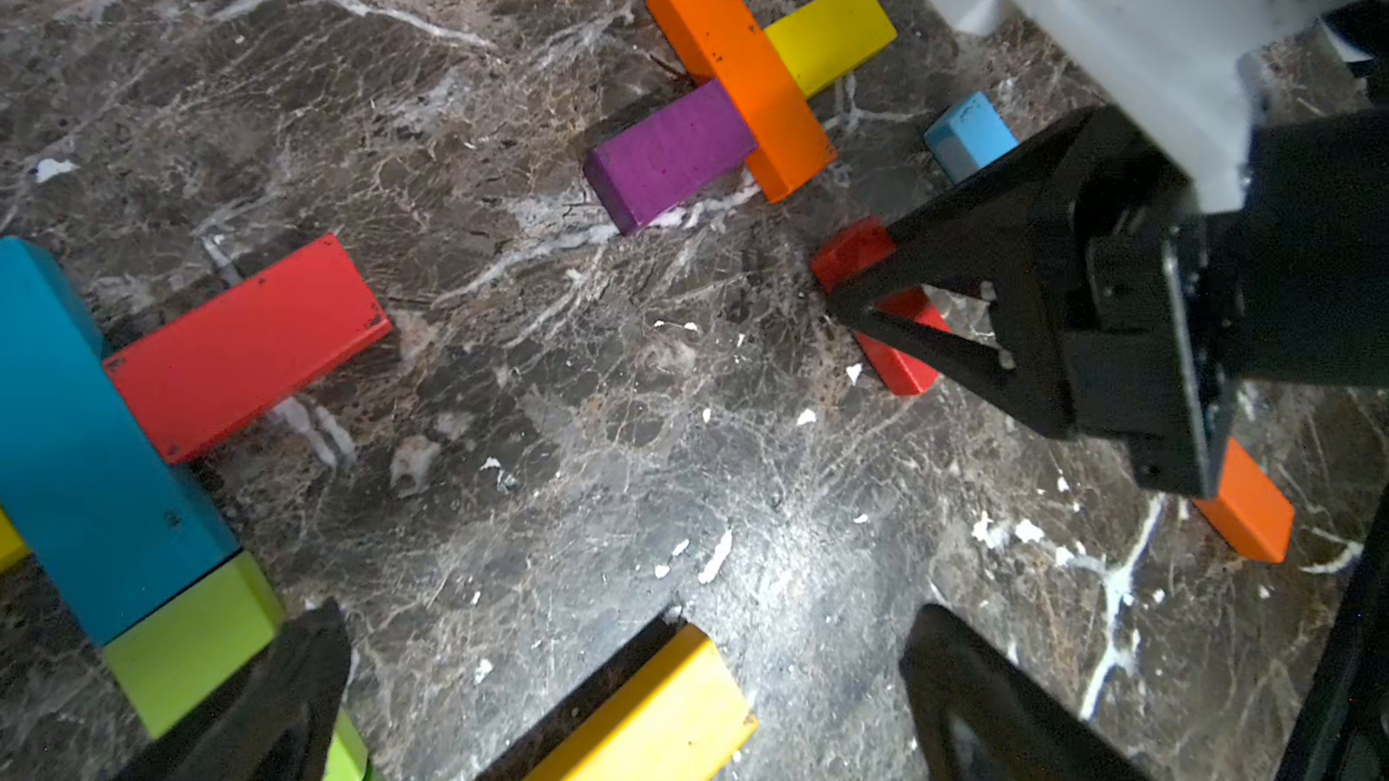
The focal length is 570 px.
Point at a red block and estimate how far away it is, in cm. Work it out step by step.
Location: (244, 342)
Edges: (217, 297), (283, 401)
Size in the image = √((283 − 217)² + (401 − 297)²) = 123 px
Real size ≈ 3.0 cm
Depth = focal length × real size ÷ size in the image = 570 × 3.0 ÷ 123 = 13.9 cm
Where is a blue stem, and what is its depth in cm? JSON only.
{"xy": [53, 431], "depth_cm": 13.3}
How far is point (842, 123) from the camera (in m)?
0.243
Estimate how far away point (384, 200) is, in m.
0.180
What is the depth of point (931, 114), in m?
0.261
